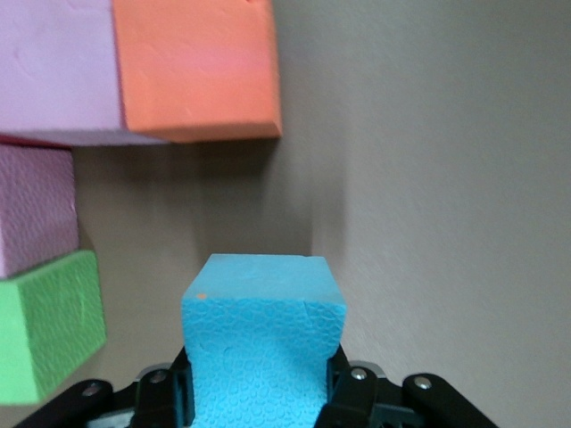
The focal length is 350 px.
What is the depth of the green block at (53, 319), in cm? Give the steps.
Real size ≈ 6.4 cm
Edge pixels: (53, 260), (53, 391)
Size in pixels = 391 - 260 = 131 px
Distance = focal length * real size / size in pixels = 350 * 6.4 / 131 = 17.1 cm
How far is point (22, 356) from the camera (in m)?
0.154
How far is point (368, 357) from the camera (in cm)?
21.2
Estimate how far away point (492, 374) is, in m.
0.210
